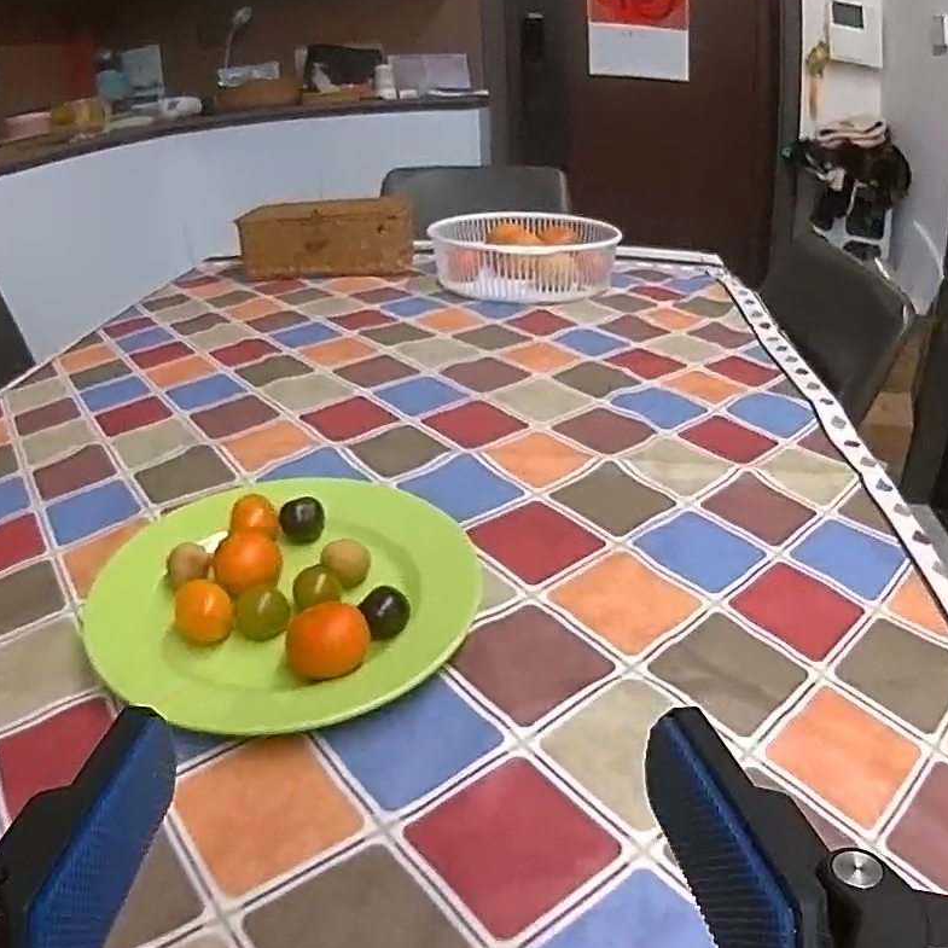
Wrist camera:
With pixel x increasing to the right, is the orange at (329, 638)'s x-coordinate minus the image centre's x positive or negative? negative
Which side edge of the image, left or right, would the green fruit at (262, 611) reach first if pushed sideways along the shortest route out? left
